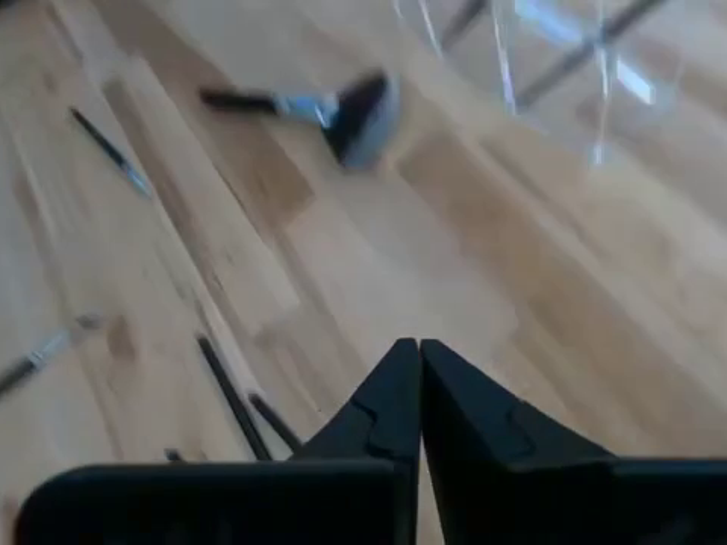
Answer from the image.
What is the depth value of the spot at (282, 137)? Approx. 0.323 m
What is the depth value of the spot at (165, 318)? Approx. 0.303 m
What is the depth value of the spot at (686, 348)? Approx. 0.204 m
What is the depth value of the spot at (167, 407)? Approx. 0.281 m
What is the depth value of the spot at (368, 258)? Approx. 0.271 m
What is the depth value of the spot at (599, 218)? Approx. 0.236 m
